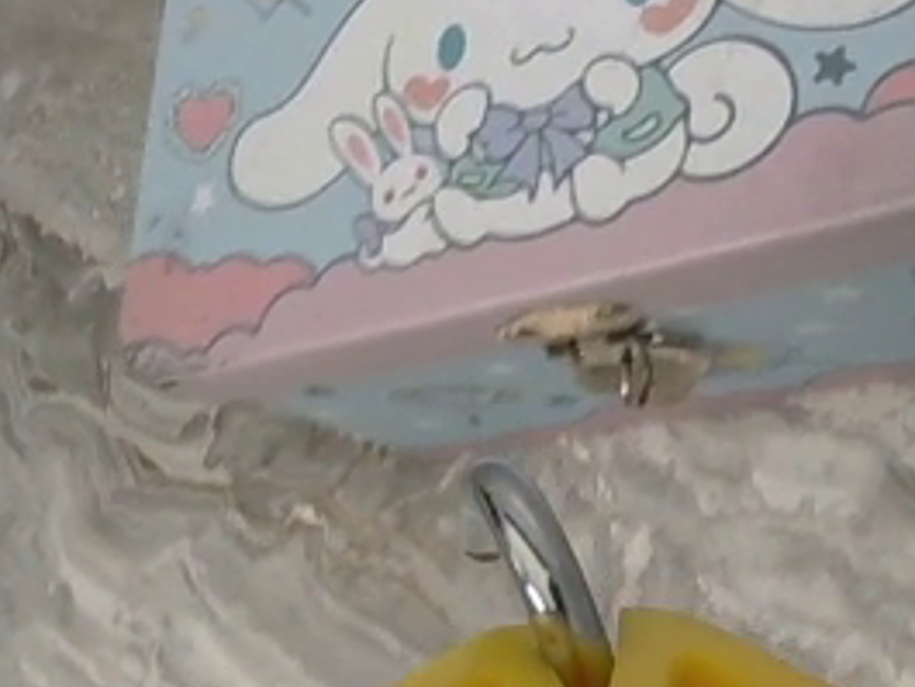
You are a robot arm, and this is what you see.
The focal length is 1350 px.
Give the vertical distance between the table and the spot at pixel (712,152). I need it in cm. 7.5
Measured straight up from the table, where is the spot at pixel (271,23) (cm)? 7.5
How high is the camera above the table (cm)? 22.2
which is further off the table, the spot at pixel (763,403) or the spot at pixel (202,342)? spot at pixel (202,342)
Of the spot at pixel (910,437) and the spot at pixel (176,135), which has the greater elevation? spot at pixel (176,135)
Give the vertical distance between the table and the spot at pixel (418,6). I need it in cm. 7.5
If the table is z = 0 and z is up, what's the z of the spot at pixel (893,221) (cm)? 7.1
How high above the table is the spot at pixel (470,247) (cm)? 7.5
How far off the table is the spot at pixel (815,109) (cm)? 7.5
